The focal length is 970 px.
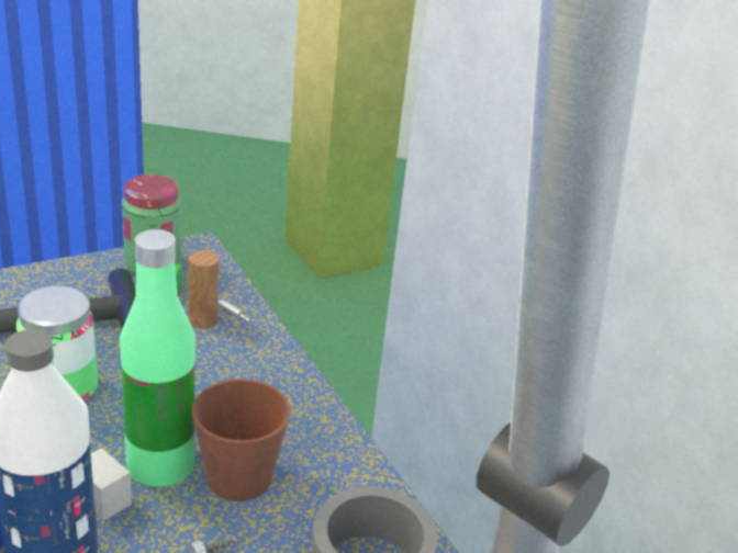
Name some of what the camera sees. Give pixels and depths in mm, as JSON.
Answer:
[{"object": "cup", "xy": [239, 420], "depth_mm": 858}, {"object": "jar", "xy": [151, 212], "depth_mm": 1058}, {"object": "bottle", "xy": [42, 454], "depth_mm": 647}]

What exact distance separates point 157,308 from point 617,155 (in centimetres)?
43.4

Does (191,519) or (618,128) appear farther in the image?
(191,519)

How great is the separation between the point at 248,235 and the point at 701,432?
82.63 inches

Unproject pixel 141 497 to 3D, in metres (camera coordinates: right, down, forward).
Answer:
(-0.195, 0.189, 0.821)

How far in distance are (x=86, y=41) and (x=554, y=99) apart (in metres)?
1.069

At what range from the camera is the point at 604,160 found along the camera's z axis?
42.1 cm

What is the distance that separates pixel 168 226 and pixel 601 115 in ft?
2.439

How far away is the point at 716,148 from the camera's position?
853mm

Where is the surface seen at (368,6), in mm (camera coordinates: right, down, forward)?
(-2, -659, 2349)

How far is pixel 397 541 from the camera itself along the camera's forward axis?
0.802m

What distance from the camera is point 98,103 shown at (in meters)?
1.388

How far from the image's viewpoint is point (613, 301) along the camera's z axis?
39.68 inches

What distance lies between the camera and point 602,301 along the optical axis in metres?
0.487

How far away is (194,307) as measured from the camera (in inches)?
40.18

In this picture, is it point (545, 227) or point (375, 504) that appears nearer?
point (545, 227)

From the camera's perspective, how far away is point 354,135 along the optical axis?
252.9cm
